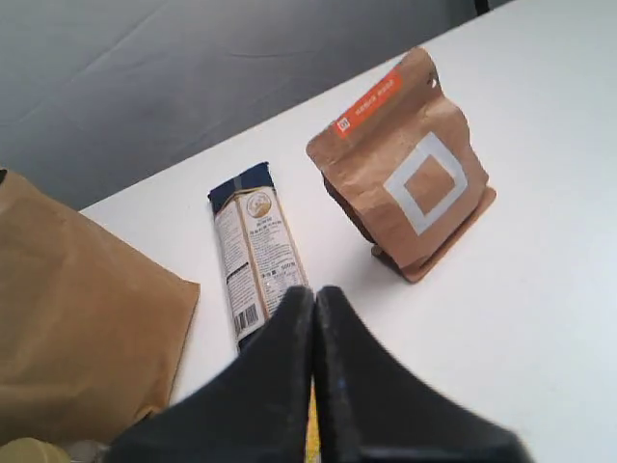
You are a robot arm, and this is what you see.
Q1. Determine whether the bag at (78, 329) is positioned farther from the camera than point (247, 19).
A1. no

Q2. How far away does point (426, 358) sit from the point where this was shot?
A2. 38.5 cm

Q3. How much distance separates the camera from point (495, 150)?
A3. 47.2 cm

Q4. What's the camera depth reading for point (287, 354)?
A4. 8.2 cm

